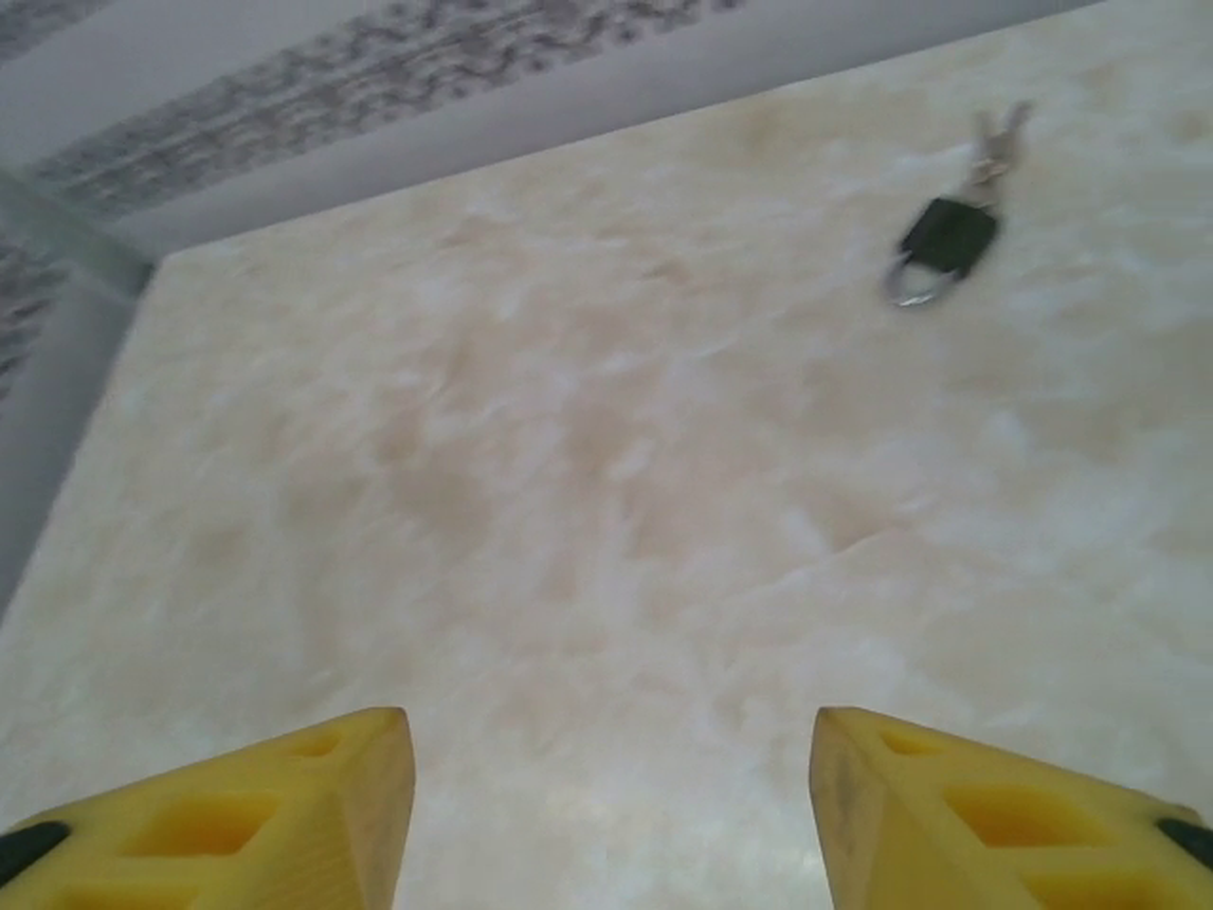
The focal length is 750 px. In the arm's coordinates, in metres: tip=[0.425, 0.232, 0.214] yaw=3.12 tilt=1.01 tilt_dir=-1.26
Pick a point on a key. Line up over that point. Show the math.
Key: at (954, 232)
Where the gripper would land: (880, 809)
Offset right in the image ≈ 0.069 m
Offset up in the image ≈ 0.219 m
Image right, in the arm's axes = (cos(yaw), sin(yaw)) = (cos(3.12), sin(3.12)) = (-1.000, 0.022)
Image up, in the arm's axes = (-sin(yaw), cos(yaw)) = (-0.022, -1.000)
Move = offset right * image right + offset up * image up = 0.069 * (-1.000, 0.022) + 0.219 * (-0.022, -1.000) = (-0.074, -0.217) m
Target = tip + move = (0.425, 0.232) + (-0.074, -0.217) = (0.351, 0.015) m
Length of the move = sqrt((-0.074)^2 + (-0.217)^2) = 0.229 m
Lined up to begin with (within 0.02 m)? 0.229 >= 0.02, so no
